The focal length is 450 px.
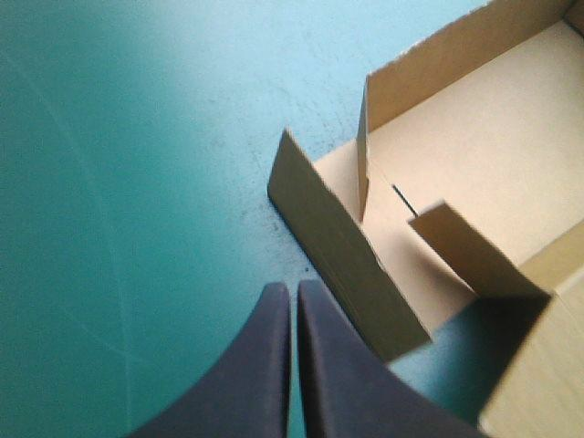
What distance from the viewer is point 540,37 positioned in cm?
49.6

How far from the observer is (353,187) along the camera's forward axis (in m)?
0.44

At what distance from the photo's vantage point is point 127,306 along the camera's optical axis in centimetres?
40.9

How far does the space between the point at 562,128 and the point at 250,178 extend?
0.32 meters

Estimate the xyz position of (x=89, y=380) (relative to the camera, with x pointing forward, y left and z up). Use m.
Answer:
(0.386, 0.168, -0.157)

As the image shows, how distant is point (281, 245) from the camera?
424mm

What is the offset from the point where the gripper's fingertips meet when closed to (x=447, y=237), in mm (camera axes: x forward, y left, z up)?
(251, -129, -2)

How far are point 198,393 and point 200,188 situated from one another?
1.273ft

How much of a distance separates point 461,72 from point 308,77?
15.7 centimetres

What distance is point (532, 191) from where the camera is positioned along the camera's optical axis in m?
0.43

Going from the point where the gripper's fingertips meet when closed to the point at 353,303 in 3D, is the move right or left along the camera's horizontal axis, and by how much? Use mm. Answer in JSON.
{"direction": "right", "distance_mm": 53}

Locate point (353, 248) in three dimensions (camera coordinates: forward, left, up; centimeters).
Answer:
(33.3, -4.8, -3.9)

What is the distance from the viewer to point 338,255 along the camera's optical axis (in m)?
0.36

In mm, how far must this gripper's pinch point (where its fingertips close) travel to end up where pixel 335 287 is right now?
284

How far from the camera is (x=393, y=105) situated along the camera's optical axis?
43.6 centimetres

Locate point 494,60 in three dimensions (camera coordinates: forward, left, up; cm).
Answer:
(48.8, -22.0, 14.6)

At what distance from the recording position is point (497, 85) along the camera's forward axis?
477 millimetres

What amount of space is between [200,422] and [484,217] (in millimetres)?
414

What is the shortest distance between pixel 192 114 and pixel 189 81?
0.138 feet

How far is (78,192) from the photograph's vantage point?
45.0 centimetres

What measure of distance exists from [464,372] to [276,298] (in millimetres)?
334

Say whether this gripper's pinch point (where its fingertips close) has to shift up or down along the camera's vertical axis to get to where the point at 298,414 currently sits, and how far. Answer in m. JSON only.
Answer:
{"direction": "down", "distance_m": 0.146}
